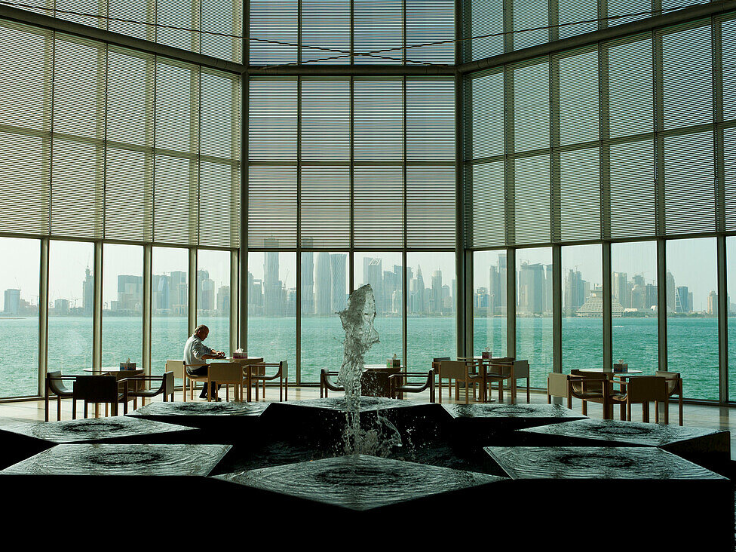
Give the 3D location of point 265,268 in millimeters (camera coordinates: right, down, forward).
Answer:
(-1678, -129, 10954)

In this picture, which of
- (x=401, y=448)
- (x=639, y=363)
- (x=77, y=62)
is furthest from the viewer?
(x=639, y=363)

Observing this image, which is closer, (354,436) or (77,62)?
(354,436)

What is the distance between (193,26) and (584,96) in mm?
6153

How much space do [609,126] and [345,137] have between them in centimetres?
404

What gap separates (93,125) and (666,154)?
26.5 ft

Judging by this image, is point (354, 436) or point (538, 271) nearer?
point (354, 436)

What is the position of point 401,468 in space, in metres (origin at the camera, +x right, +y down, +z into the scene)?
(0.15, 0.88, 3.07)

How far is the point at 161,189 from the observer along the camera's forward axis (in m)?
10.2

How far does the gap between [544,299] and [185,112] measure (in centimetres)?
629

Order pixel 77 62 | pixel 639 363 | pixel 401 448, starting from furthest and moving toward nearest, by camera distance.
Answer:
pixel 639 363, pixel 77 62, pixel 401 448

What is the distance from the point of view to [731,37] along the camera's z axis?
9047 mm

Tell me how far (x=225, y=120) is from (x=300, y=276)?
2.80 m

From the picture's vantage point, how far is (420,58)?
36.6ft

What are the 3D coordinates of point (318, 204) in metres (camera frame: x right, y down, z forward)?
(-0.80, -1.15, 10.89)

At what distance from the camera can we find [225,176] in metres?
10.8

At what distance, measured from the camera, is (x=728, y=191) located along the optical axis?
8.94m

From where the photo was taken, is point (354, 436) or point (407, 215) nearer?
point (354, 436)

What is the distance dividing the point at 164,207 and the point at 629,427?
25.7 feet

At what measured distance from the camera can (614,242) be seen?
9.72 metres

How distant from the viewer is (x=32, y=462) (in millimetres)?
3076

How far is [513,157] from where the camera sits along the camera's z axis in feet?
34.7

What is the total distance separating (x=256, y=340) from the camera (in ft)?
37.4
